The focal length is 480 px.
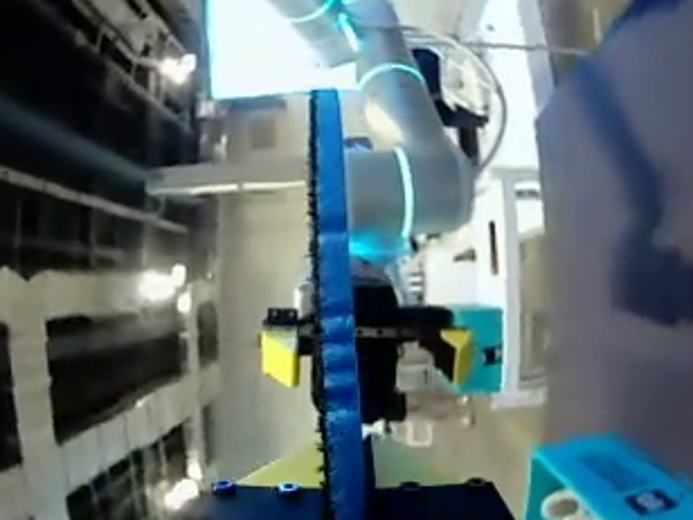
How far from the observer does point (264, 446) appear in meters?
8.403

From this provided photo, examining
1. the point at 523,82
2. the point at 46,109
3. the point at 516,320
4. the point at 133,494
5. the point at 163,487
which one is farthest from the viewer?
the point at 163,487

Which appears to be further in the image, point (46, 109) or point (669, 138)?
point (46, 109)

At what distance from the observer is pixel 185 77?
8.006m

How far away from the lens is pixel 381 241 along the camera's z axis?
0.498 m

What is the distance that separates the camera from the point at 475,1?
11.570 ft

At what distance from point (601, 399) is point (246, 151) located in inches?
306.70

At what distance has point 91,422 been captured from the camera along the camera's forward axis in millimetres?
6099

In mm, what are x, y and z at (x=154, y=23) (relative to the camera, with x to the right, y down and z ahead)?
(-3250, -3964, 6839)

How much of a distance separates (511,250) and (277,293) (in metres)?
7.106

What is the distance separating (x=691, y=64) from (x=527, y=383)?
1297mm

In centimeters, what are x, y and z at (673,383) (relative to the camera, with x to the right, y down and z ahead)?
(41.5, 15.9, 48.6)

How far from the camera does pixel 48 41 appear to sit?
4857 millimetres

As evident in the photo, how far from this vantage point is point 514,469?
349.3 centimetres

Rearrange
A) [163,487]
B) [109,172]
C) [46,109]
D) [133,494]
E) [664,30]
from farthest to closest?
[163,487]
[133,494]
[109,172]
[46,109]
[664,30]

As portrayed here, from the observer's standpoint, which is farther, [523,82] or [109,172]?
[109,172]

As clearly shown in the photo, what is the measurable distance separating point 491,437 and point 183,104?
7368 mm

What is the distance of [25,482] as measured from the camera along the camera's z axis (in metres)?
4.653

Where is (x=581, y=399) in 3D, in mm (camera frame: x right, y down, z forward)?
(433, 259, 776)

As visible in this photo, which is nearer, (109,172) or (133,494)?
(109,172)

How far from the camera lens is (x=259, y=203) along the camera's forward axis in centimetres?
830.6

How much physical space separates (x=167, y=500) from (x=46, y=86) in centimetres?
743.6

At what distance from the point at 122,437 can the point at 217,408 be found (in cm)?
212.6
